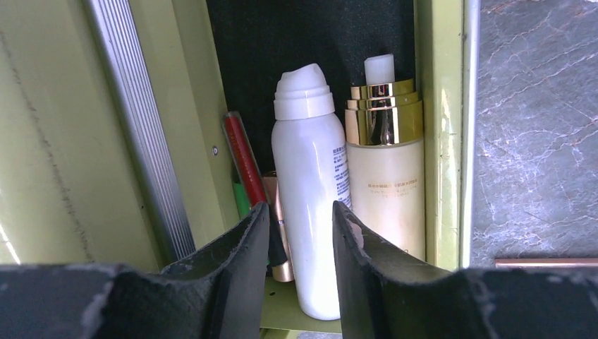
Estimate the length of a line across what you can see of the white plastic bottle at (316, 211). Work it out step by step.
True size ≈ 15.5 cm
Opposite edges: (299, 69), (330, 319)
Apparent size = √((330 − 299)² + (319 − 69)²) = 252 px
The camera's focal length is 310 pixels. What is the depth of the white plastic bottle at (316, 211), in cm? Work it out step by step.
Distance = focal length × true size / apparent size = 310 × 15.5 / 252 = 19.1 cm
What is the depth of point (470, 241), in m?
0.145
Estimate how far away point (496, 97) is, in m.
0.178
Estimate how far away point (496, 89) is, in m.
0.177
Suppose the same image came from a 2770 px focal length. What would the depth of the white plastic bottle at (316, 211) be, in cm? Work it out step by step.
Distance = focal length × true size / apparent size = 2770 × 15.5 / 252 = 170.4 cm
